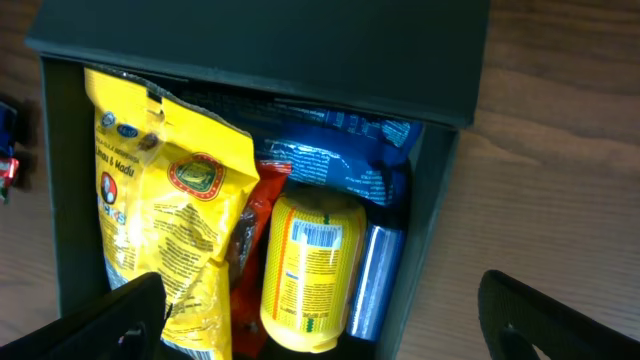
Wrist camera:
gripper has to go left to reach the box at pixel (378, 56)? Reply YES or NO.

NO

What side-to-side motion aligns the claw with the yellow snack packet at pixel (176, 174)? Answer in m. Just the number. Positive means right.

-0.069

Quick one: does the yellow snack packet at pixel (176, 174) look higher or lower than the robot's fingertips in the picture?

higher

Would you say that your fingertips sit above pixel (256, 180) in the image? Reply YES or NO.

NO

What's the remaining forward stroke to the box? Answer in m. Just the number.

0.070

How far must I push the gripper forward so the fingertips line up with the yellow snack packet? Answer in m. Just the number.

0.072

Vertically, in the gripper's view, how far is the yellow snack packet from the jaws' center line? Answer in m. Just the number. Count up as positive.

0.008

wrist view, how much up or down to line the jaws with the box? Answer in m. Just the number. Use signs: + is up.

0.061

